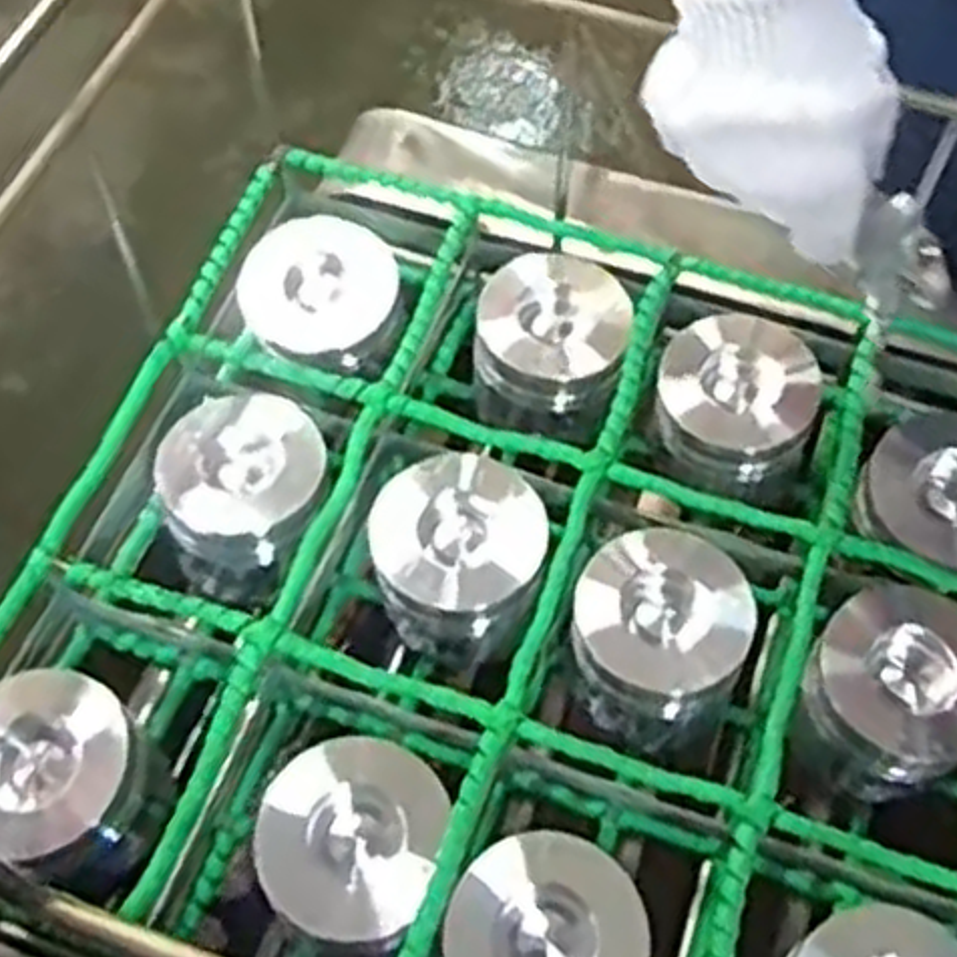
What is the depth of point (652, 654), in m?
0.656
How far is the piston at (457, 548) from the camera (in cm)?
71.3
